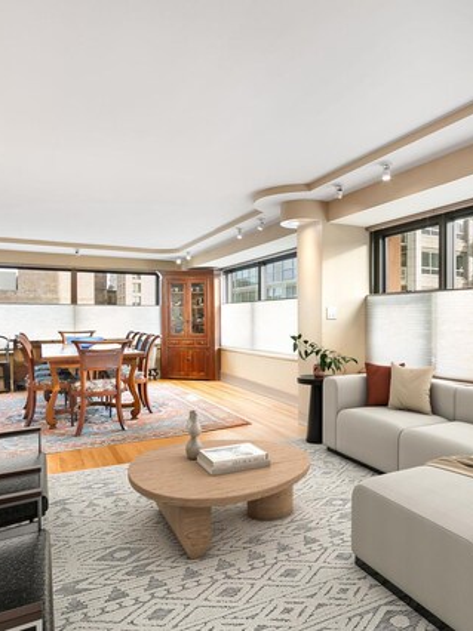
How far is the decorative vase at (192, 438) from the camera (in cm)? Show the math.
Endpoints: (195, 409), (192, 460)
True size ≈ 31.8 cm
Size in pixels = √((195 - 192)² + (460 - 409)²) = 51 px
Focal length ≈ 460 px
Distance = focal length · true size / size in pixels = 460 · 31.8 / 51 = 286.8 cm
